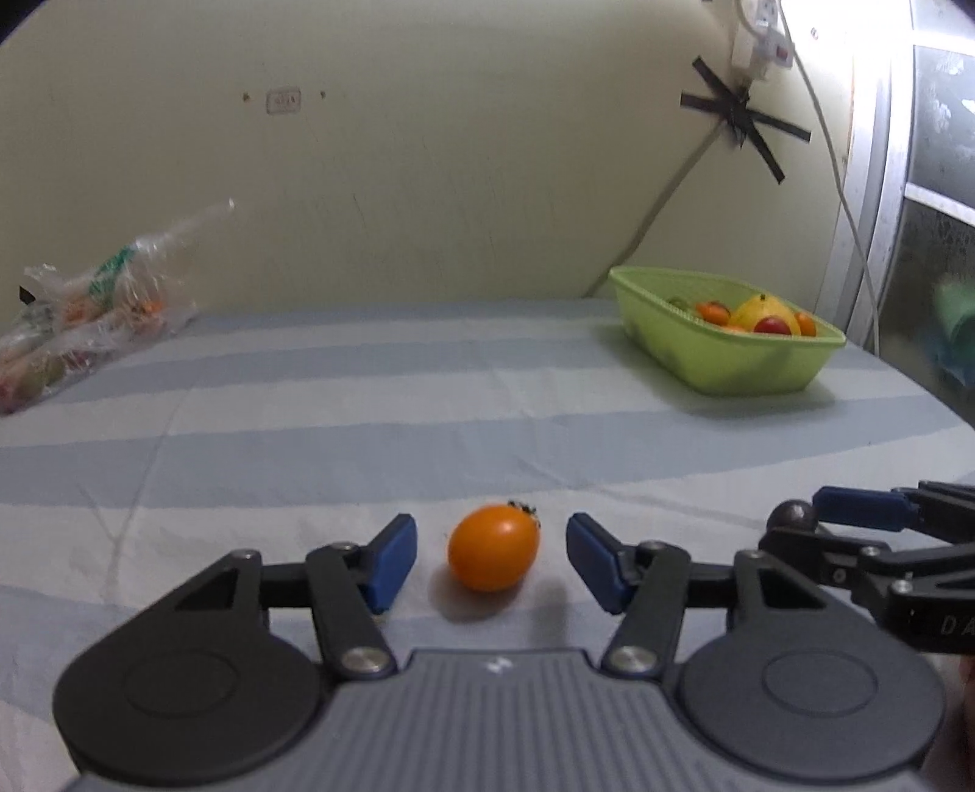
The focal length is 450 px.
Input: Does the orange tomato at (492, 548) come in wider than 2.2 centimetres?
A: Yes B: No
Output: A
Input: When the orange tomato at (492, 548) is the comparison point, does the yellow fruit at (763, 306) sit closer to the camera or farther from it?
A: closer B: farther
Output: B
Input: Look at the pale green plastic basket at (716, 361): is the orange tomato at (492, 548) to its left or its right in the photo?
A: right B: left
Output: B
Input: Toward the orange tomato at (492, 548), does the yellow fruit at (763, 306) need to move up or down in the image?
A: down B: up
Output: A
